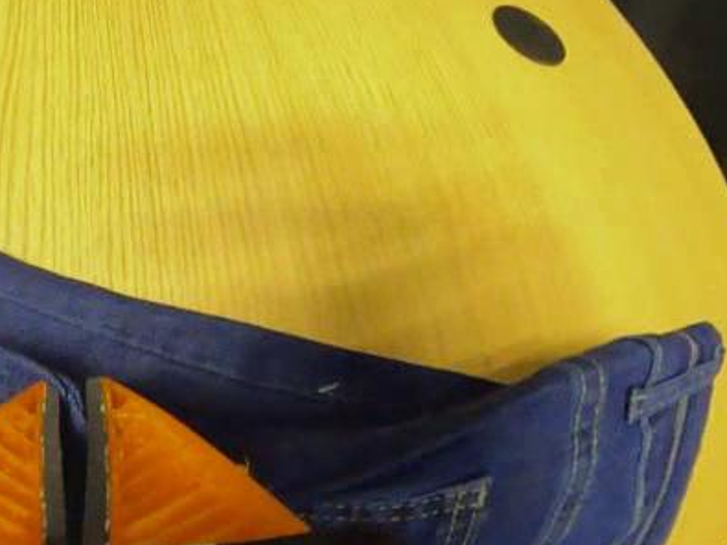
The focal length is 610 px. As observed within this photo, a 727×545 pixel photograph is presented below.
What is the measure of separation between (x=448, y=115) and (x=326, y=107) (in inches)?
2.64

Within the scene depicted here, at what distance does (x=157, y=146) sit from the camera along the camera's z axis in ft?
0.70

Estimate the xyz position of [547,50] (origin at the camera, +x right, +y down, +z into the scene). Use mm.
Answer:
(134, -145, 355)

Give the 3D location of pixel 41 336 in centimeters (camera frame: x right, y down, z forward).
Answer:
(-9.0, 2.4, 15.3)

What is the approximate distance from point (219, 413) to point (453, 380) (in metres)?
0.08

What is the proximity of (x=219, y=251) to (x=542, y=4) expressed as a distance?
1.078 feet

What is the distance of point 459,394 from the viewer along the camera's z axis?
0.663 ft

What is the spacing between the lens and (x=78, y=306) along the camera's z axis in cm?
16.3

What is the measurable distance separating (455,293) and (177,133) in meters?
0.14

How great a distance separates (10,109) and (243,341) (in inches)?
5.55

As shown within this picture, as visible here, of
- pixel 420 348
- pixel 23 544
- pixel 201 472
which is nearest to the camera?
pixel 23 544

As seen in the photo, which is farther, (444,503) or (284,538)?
(444,503)

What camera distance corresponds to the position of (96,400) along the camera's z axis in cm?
12.9

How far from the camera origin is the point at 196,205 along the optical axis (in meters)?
0.21

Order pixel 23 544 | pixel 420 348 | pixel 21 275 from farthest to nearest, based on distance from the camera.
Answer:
1. pixel 420 348
2. pixel 21 275
3. pixel 23 544

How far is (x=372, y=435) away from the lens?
0.586 feet

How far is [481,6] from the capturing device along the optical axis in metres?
0.35

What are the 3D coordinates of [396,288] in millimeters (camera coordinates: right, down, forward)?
(13, 7, 231)

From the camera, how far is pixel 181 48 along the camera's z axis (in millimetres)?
239

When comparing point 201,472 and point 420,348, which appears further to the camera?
point 420,348

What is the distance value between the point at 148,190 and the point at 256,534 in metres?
0.16

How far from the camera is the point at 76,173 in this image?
195mm

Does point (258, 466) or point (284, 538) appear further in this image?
point (258, 466)
